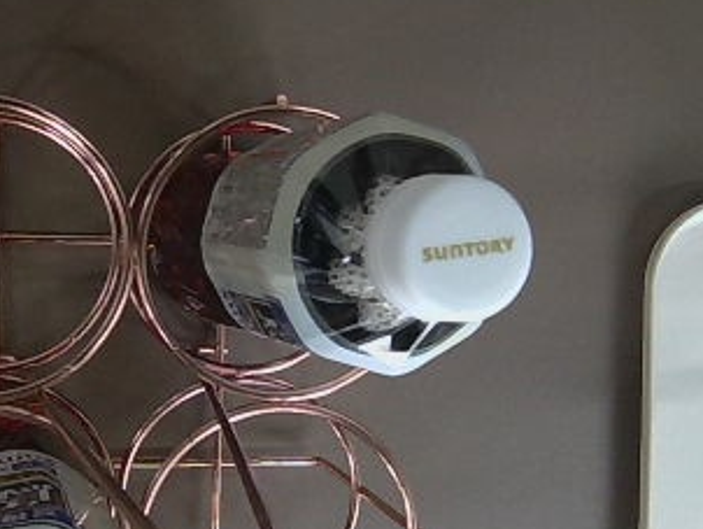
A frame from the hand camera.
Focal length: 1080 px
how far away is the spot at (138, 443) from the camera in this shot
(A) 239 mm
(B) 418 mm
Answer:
B
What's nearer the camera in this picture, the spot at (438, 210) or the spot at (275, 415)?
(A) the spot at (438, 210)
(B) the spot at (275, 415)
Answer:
A
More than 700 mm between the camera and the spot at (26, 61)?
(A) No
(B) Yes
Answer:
A
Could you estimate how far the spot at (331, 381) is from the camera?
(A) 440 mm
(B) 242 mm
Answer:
A
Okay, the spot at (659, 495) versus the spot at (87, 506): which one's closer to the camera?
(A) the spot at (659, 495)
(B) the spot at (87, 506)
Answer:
B
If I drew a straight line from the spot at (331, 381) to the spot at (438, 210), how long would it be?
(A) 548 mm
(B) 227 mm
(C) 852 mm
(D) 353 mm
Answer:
B
